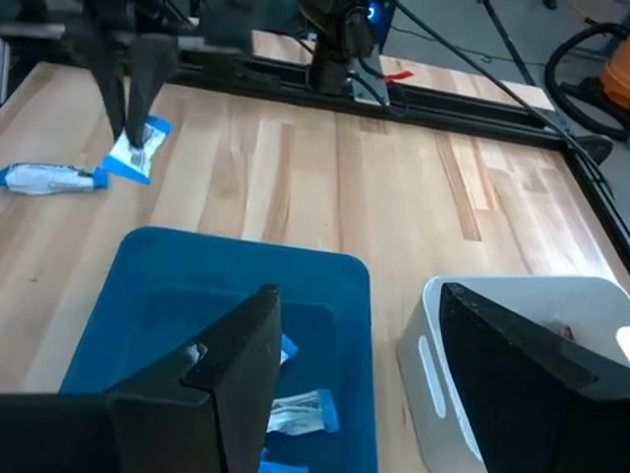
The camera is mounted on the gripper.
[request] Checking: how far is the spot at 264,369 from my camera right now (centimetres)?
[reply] 8 cm
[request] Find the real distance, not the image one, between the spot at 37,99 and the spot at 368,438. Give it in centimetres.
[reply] 49 cm
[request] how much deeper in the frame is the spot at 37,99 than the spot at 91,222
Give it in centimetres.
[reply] 9 cm
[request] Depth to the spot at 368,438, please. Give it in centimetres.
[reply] 27 cm
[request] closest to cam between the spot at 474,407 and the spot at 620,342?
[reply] the spot at 474,407
